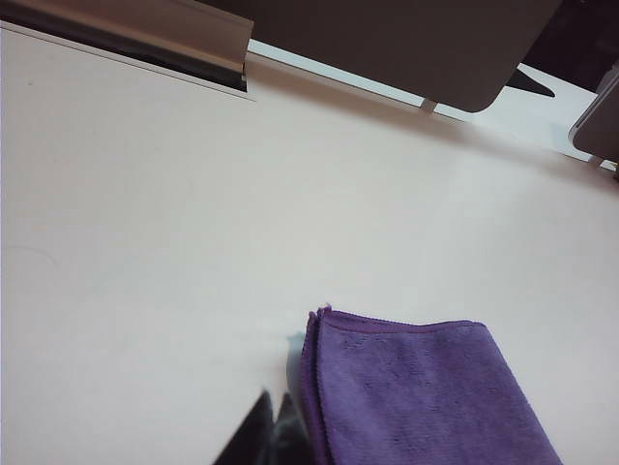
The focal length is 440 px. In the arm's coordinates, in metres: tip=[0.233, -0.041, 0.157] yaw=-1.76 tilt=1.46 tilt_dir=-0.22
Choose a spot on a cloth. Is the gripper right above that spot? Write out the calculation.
Cloth: at (426, 397)
Going straight down, the gripper lands: below the image
Offset right in the image ≈ 0.120 m
Offset up in the image ≈ 0.111 m
Image right, in the arm's axes = (cos(yaw), sin(yaw)) = (cos(-1.76), sin(-1.76)) = (-0.188, -0.982)
Image up, in the arm's axes = (-sin(yaw), cos(yaw)) = (0.982, -0.188)
Move = offset right * image right + offset up * image up = 0.120 * (-0.188, -0.982) + 0.111 * (0.982, -0.188) = (0.086, -0.139) m
Goal = tip + move = (0.233, -0.041) + (0.086, -0.139) = (0.319, -0.180) m
Distance to move = sqrt(0.086^2 + (-0.139)^2) = 0.163 m
Lined up (within 0.02 m)? 0.163 >= 0.02, so no
